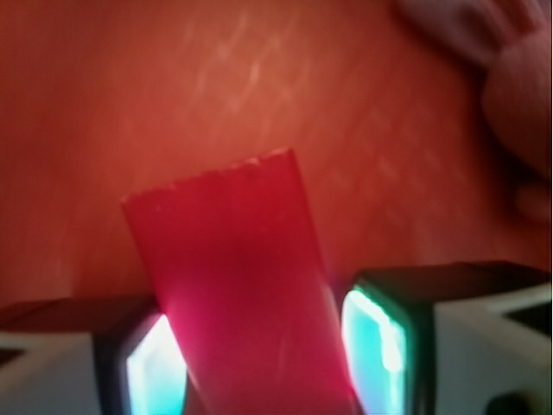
Question: long red rectangular block visible? Answer in JSON.
Answer: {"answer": true}

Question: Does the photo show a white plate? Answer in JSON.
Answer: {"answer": false}

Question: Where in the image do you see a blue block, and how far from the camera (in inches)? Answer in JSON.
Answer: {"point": null, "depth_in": null}

